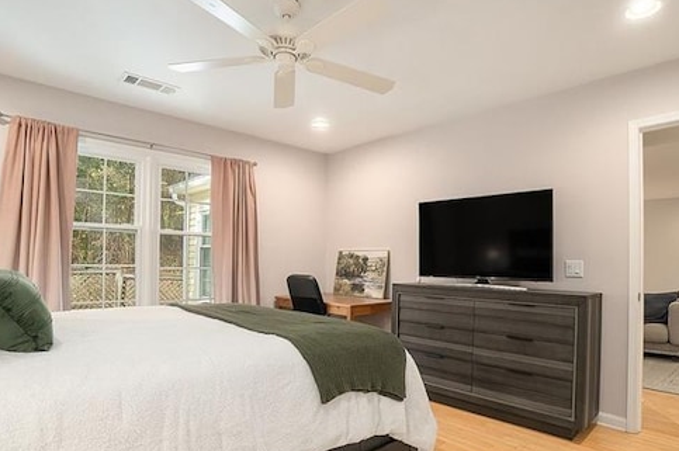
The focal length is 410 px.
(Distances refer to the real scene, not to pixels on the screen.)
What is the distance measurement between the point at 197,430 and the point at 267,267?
345 cm

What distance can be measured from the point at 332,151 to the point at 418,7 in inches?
116

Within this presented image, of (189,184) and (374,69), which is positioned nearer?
(374,69)

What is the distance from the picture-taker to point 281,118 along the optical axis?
407cm

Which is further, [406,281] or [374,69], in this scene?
[406,281]

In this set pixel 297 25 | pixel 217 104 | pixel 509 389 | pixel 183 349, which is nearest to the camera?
pixel 183 349

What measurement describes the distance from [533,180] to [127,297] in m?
3.67

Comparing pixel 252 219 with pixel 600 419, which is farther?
pixel 252 219

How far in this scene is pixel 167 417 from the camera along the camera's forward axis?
1186mm

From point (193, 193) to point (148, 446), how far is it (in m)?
3.42

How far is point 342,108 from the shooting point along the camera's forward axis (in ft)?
12.4

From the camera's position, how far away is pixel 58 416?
104 centimetres

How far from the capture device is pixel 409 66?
115 inches

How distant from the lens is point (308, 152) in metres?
5.14

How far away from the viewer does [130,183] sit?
12.9 feet

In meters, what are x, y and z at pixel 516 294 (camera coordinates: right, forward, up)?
(1.29, 2.92, -0.50)

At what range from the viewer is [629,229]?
281cm

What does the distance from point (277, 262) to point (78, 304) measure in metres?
1.93

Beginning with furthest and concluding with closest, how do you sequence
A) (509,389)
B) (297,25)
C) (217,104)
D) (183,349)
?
1. (217,104)
2. (509,389)
3. (297,25)
4. (183,349)

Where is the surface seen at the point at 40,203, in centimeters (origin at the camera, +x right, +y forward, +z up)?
(-225, 323, 16)

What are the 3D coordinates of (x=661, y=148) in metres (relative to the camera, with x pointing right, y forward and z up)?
(3.72, 4.68, 0.89)

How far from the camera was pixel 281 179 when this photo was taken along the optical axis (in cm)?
485

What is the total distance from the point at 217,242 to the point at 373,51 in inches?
95.4
